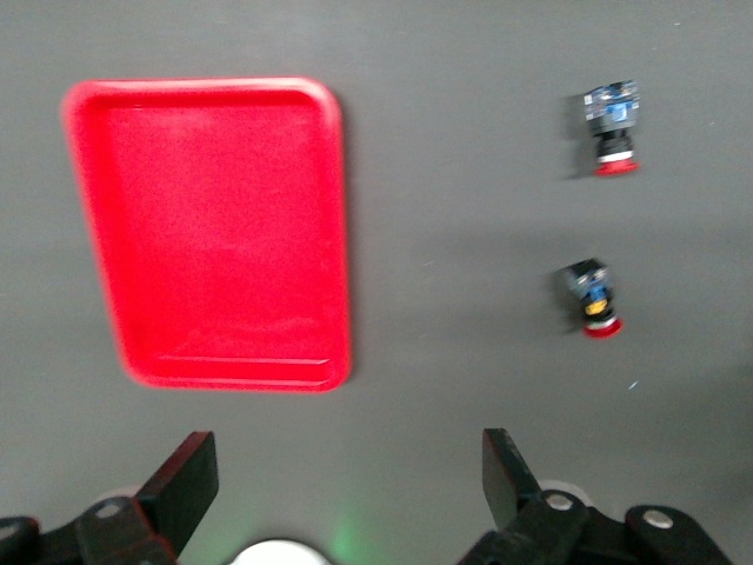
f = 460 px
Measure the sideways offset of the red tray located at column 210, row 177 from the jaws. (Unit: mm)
left by 167mm
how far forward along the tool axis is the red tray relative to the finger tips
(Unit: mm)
approx. 321mm
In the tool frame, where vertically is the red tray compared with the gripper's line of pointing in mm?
up by 149mm
